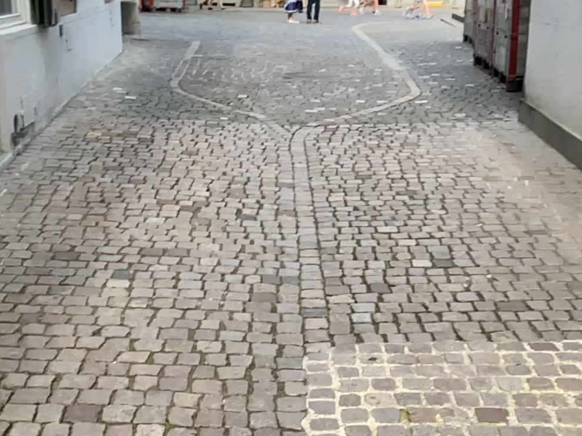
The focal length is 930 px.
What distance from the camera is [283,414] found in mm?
2820

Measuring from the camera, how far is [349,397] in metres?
2.92

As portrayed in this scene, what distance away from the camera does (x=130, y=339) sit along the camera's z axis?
10.8 ft

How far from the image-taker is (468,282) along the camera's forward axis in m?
3.87

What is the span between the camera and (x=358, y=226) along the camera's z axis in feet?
15.2

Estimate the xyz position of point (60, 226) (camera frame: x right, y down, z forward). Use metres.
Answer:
(-1.10, 0.04, 4.47)

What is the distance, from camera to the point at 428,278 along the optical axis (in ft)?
12.9

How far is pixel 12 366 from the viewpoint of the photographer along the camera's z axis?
306 centimetres

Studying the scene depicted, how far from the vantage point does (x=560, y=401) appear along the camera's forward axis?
2.88 meters

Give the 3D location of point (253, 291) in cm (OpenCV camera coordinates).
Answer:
(-15, 30, 377)

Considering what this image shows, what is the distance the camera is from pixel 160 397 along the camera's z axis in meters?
2.90
